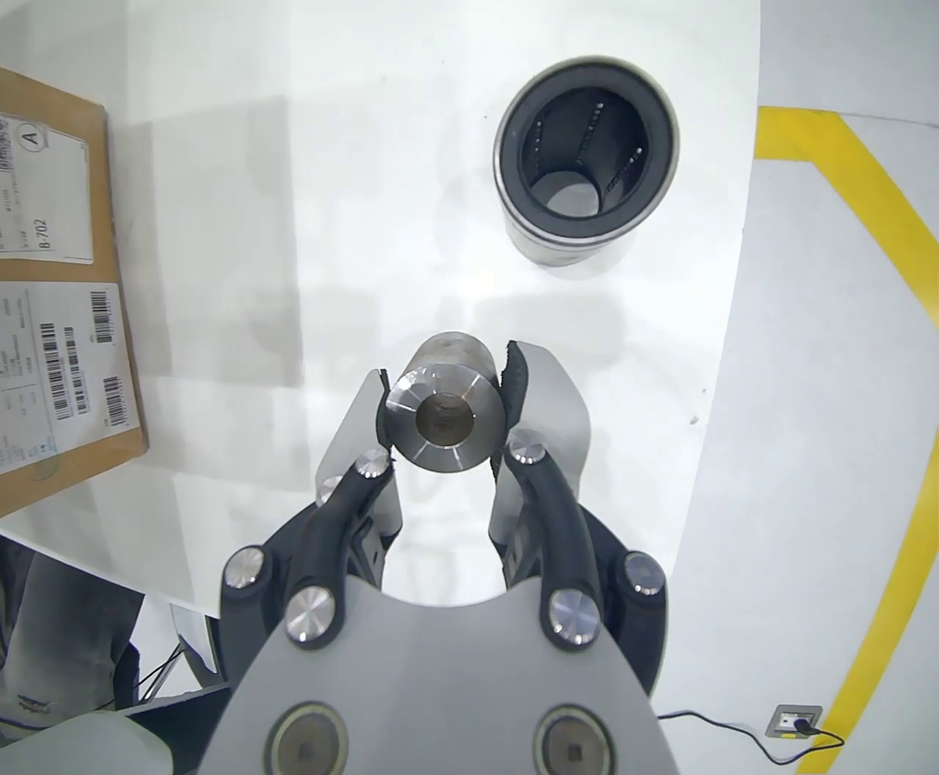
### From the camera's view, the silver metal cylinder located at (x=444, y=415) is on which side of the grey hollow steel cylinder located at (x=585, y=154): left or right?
left

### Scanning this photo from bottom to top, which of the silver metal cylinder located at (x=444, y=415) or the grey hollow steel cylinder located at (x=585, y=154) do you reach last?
the grey hollow steel cylinder

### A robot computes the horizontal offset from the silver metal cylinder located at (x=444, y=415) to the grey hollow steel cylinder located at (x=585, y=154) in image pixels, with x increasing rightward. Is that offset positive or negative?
positive

